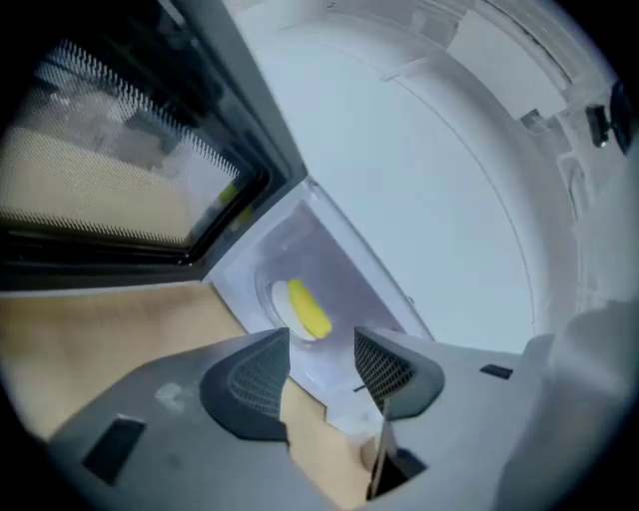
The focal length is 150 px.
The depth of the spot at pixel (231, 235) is seventeen centimetres.
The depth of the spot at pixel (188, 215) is twelve centimetres.
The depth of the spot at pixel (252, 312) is twenty-one centimetres.
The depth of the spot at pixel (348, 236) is eighteen centimetres.
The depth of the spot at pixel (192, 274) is eighteen centimetres.
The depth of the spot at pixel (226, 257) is twenty centimetres.
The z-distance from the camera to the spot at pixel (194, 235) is fourteen centimetres.
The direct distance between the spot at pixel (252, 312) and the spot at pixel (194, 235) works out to fourteen centimetres.
